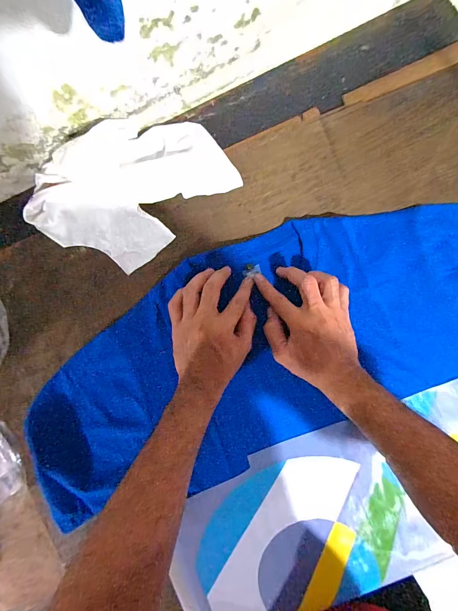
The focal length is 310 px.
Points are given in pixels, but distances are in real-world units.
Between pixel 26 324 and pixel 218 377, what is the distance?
0.268 meters

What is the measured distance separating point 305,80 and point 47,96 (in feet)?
1.034

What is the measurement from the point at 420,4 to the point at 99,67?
432mm

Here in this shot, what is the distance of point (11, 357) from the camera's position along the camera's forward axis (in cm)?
40.1

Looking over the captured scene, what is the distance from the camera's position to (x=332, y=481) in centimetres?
40.6

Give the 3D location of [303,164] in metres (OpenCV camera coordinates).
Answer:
(0.099, -0.186, 0.403)

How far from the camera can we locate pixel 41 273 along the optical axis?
40.3 cm

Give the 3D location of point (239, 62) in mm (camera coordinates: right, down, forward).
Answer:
(13, -293, 368)

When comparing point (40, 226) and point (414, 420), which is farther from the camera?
point (40, 226)

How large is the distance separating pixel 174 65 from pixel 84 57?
9.7 centimetres

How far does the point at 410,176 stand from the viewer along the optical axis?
0.400m

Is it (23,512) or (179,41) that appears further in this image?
(23,512)

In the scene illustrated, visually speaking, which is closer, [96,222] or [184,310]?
[184,310]

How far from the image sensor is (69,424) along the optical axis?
0.400 metres

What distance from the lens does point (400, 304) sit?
0.404 metres

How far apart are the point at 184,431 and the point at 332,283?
232 millimetres

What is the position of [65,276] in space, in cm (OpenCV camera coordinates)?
(-21.7, -3.9, 40.6)

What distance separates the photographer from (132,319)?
0.405m

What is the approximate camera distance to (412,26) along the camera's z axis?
1.324 ft

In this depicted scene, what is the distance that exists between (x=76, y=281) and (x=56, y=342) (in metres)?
0.084

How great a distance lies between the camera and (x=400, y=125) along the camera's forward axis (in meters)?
0.400
